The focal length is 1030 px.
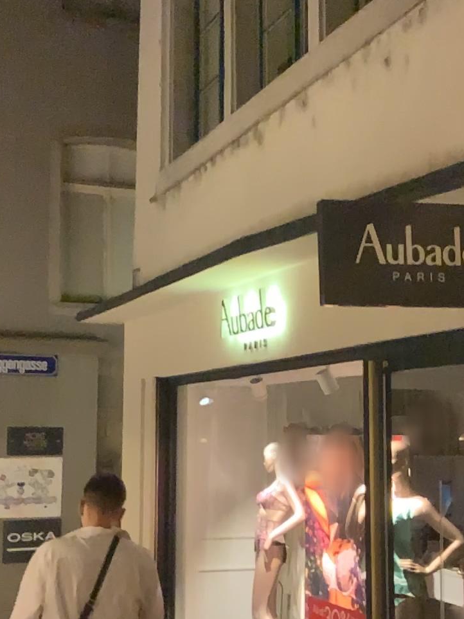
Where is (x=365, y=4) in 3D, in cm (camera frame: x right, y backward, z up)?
(62, -478, 142)

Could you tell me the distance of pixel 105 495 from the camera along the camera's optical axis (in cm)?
402

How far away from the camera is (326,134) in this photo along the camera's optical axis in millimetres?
4868

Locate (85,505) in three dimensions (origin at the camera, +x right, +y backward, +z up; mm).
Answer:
(-572, -4015, -766)

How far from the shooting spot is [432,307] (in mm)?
3694

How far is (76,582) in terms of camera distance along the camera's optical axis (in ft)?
12.7

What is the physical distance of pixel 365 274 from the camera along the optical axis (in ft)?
11.9

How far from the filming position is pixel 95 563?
12.7ft

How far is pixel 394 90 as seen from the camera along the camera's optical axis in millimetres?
4561

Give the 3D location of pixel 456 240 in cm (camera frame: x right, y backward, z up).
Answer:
(80, -366, 25)

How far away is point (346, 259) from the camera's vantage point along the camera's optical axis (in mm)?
3727

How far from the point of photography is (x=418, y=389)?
4971 millimetres
